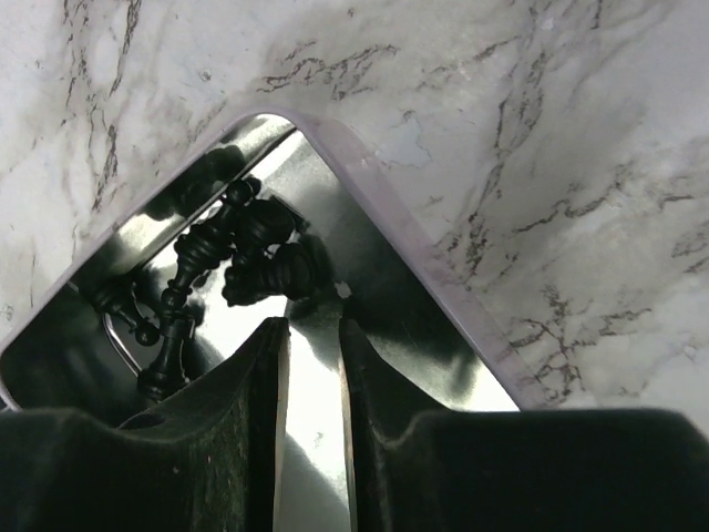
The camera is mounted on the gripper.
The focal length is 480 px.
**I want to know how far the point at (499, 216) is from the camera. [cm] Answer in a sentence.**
The point at (499, 216) lies at roughly 14.2cm from the camera.

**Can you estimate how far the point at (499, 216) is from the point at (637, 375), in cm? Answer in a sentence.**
Between the point at (637, 375) and the point at (499, 216), the distance is 6.3cm.

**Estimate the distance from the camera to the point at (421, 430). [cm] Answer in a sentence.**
The camera is separated from the point at (421, 430) by 3.4cm.

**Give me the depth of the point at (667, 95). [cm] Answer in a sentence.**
Looking through the camera, the point at (667, 95) is about 12.7cm away.

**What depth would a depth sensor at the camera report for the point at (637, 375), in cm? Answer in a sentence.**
Seen from the camera, the point at (637, 375) lies at a depth of 14.6cm.

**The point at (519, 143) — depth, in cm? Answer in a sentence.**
The point at (519, 143) sits 13.6cm from the camera.

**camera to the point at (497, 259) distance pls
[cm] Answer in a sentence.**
The scene depth at the point at (497, 259) is 14.5cm.

